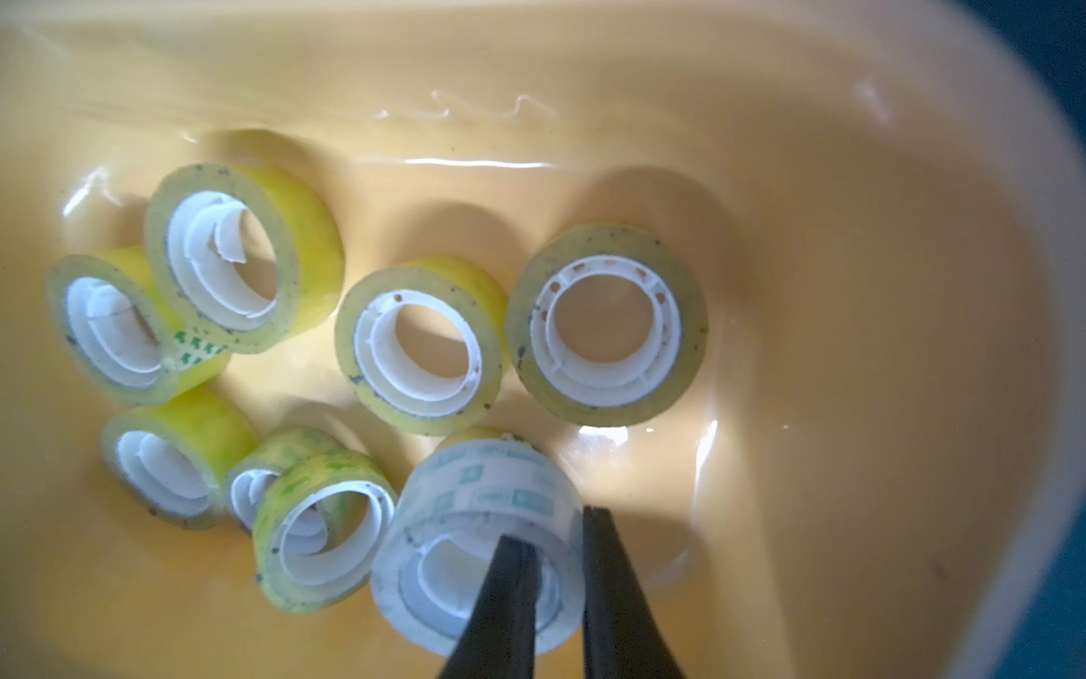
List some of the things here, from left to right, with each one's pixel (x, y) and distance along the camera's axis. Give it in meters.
1. yellow tape roll: [108, 308]; 0.119 m
2. yellow tape roll: [176, 457]; 0.139 m
3. yellow tape roll: [193, 241]; 0.105 m
4. yellow tape roll: [294, 580]; 0.110 m
5. yellow tape roll: [320, 525]; 0.122 m
6. yellow tape roll: [409, 398]; 0.105 m
7. yellow tape roll: [637, 388]; 0.091 m

